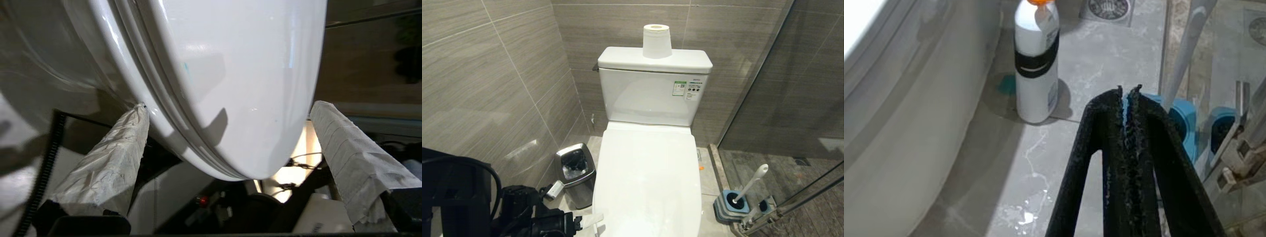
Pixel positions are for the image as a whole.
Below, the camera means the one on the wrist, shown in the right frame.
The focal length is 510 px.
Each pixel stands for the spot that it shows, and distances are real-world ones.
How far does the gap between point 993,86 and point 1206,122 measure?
1.278 feet

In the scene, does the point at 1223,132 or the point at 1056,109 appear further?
the point at 1056,109

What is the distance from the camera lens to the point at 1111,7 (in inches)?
36.70

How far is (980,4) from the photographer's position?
0.771 m

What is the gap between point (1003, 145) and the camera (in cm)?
78.0

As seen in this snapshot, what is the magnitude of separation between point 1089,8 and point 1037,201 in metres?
0.384

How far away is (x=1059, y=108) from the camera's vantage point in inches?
31.97

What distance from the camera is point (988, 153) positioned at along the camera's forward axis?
0.773 meters

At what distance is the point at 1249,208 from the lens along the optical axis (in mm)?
609

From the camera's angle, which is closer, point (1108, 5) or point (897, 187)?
point (897, 187)

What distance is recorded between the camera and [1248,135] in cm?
41.1

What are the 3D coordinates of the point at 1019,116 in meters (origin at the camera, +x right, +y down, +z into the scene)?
(-0.056, -0.003, 0.804)

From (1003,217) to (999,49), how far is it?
296 millimetres

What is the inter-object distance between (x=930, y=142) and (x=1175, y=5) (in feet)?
1.521

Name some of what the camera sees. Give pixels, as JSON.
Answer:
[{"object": "black band", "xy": [1037, 64]}]

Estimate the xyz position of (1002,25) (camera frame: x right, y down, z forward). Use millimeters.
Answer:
(-88, -158, 888)

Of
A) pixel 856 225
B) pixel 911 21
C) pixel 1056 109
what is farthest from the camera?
pixel 1056 109

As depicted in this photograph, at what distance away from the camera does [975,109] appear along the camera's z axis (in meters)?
0.814
